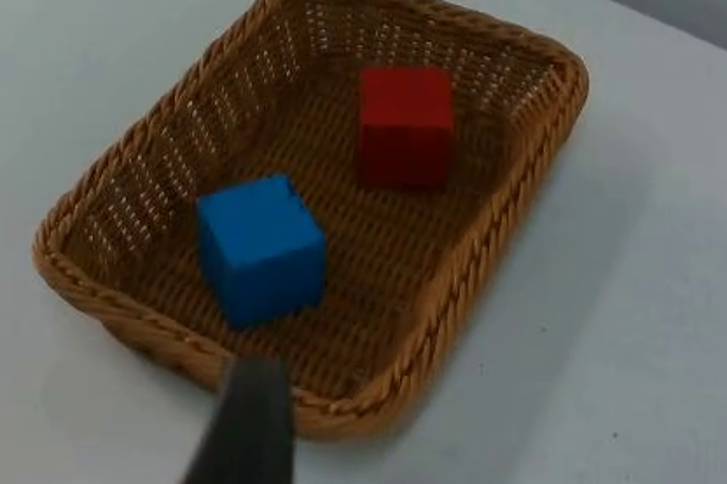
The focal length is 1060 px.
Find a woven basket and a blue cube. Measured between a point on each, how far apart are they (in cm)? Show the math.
Woven basket: pixel (266, 105), depth: about 64.8 cm
Blue cube: pixel (261, 245), depth: about 51.1 cm
Gap across the image: about 7.3 cm
Depth gap = 64.8 - 51.1 = 13.7 cm
Straight-line distance = sqrt(gap across the image^2 + depth gap^2) = sqrt(7.3^2 + 13.7^2) = 15.5 cm
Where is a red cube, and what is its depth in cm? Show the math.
Pixel: (406, 137)
Edge pixels: (406, 69), (406, 186)
Apparent span = 186 - 69 = 117 px
Actual span: about 6.6 cm
Depth = focal length * actual span / apparent span = 1060 * 6.6 / 117 = 59.8 cm
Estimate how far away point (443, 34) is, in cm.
63.7
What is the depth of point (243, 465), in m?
0.092
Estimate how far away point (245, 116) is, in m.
0.633
